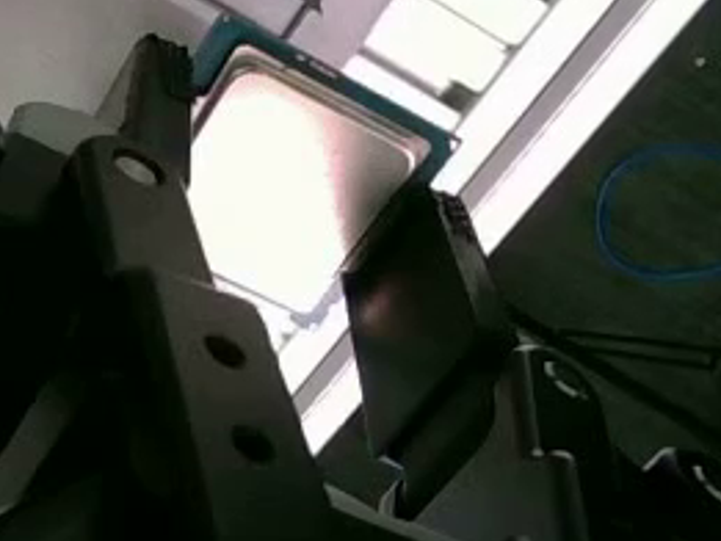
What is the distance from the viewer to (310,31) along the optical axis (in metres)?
0.301

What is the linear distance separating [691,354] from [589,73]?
119.9 cm

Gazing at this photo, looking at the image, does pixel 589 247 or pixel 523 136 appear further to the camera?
pixel 589 247

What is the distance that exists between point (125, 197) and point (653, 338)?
4.744 feet

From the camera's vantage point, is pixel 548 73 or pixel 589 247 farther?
pixel 589 247

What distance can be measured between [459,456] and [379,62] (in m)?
0.210

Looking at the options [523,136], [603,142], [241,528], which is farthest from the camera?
[603,142]

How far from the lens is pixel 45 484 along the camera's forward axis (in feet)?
0.305

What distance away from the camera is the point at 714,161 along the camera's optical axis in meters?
1.348

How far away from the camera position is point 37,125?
122 mm

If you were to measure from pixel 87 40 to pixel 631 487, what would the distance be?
226 millimetres

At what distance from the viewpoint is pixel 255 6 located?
0.287 meters

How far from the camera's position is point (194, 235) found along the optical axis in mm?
107

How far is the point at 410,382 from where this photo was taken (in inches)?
5.42

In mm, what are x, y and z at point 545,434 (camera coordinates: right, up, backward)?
(18, -16, -113)

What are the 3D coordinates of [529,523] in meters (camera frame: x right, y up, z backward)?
(0.015, -0.023, -0.103)

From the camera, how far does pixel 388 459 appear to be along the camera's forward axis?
138 millimetres

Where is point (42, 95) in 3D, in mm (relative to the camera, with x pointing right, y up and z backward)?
(-91, 50, -303)

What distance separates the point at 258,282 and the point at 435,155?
30 millimetres

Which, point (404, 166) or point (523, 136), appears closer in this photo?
point (404, 166)

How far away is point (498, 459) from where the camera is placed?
0.115 m

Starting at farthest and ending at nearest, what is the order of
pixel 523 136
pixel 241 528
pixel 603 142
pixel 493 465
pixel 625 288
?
pixel 625 288
pixel 603 142
pixel 523 136
pixel 493 465
pixel 241 528
